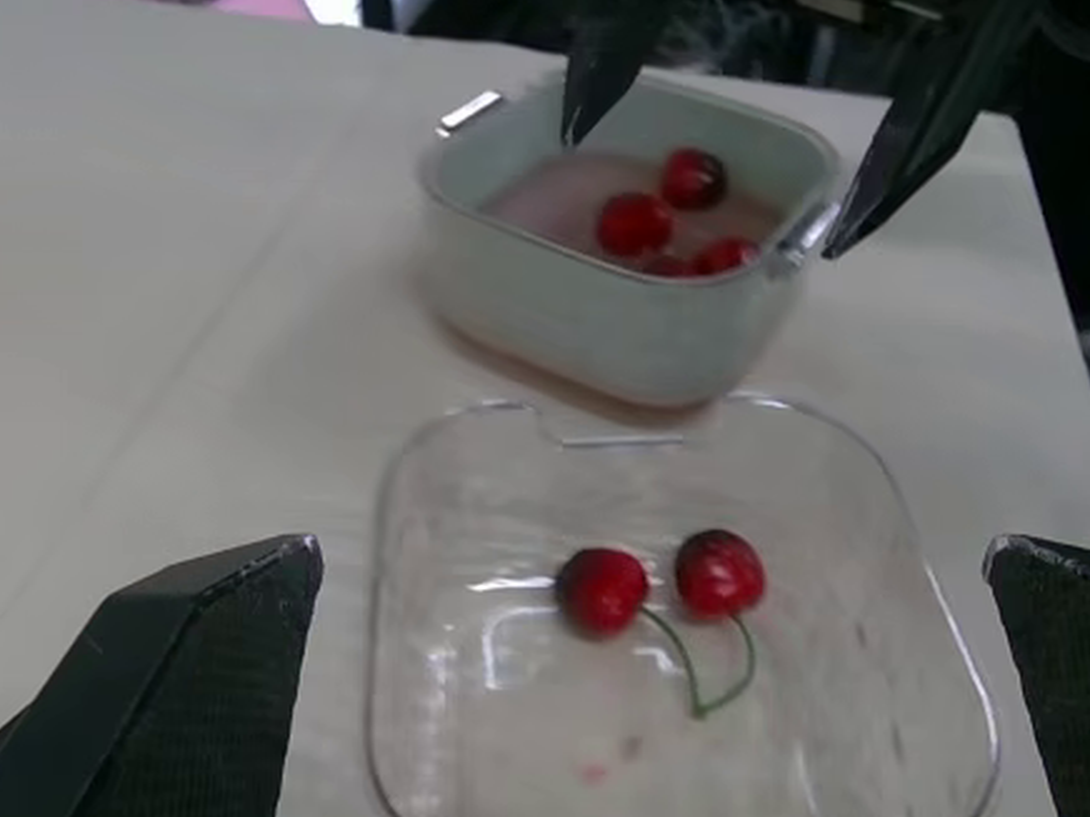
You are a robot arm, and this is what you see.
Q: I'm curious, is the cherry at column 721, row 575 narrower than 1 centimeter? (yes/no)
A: No.
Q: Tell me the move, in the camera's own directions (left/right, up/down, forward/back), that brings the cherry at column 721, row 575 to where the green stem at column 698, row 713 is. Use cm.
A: 0.9 centimeters to the left, 4.2 centimeters down, 1.3 centimeters back.
